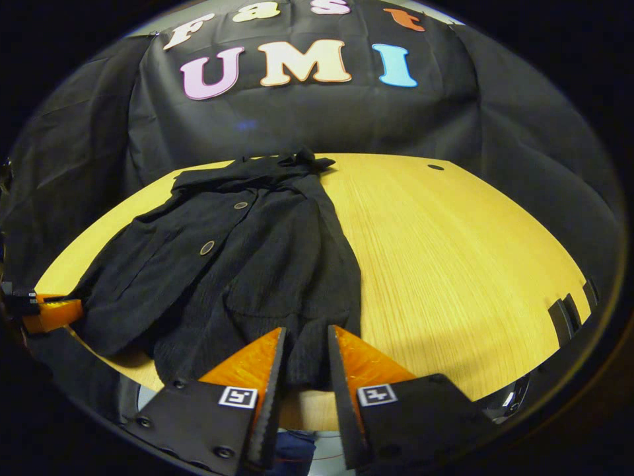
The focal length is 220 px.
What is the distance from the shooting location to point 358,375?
7.9 centimetres

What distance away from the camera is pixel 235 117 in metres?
0.712

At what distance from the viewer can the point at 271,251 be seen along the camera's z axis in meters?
0.210

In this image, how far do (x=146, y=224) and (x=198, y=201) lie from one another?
0.351 feet

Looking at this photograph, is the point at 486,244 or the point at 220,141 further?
the point at 220,141

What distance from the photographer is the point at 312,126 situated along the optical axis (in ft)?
2.477

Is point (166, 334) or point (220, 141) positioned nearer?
point (166, 334)

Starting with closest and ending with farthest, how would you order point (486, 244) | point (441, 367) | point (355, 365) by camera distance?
1. point (355, 365)
2. point (441, 367)
3. point (486, 244)

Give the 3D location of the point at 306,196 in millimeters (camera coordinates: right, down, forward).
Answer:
(-16, -73, 326)

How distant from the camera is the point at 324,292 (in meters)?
0.178

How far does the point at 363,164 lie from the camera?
56.5cm

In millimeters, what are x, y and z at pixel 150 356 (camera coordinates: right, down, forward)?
(-144, 112, 119)

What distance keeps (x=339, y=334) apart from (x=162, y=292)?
6.75 inches

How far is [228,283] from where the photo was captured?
0.180 m

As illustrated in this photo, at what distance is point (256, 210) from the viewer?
0.926 ft

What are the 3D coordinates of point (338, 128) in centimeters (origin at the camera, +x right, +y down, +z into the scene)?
(9.1, -49.2, 76.2)

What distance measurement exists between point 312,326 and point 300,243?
0.104 metres

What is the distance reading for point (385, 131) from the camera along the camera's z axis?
0.765 metres

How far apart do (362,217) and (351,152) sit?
652 millimetres

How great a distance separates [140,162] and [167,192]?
2.260ft

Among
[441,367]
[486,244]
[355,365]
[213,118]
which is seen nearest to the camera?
[355,365]

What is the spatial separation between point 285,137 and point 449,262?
79.6 cm

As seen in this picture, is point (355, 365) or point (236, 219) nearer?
point (355, 365)
